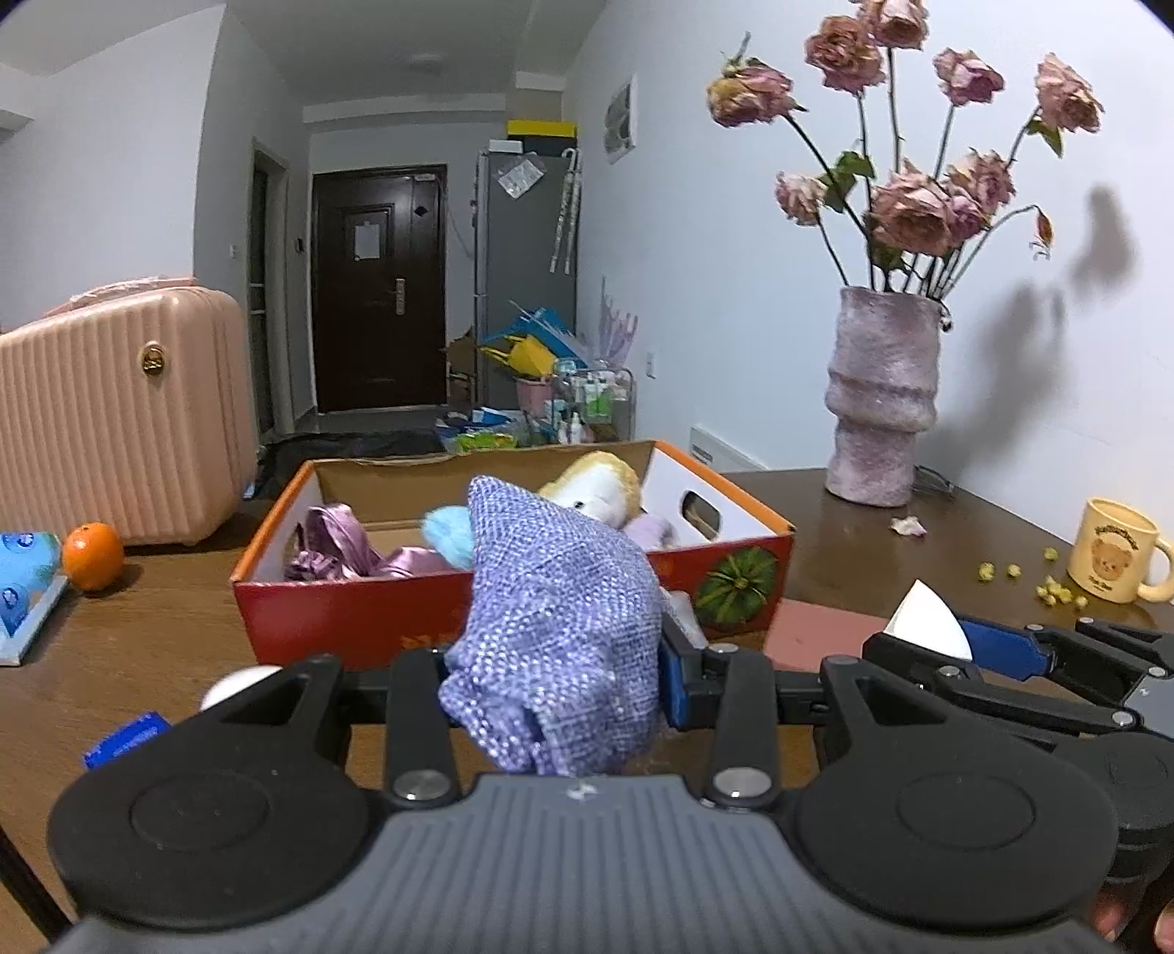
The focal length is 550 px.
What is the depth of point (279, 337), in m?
3.451
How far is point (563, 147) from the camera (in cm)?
268.3
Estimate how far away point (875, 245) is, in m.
0.461
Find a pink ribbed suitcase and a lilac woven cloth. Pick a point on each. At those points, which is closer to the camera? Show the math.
Pink ribbed suitcase: pixel (128, 402), depth ~ 35.0 cm
Lilac woven cloth: pixel (552, 667), depth ~ 9.3 cm
Depths: 9.3 < 35.0
Closer to the camera: lilac woven cloth
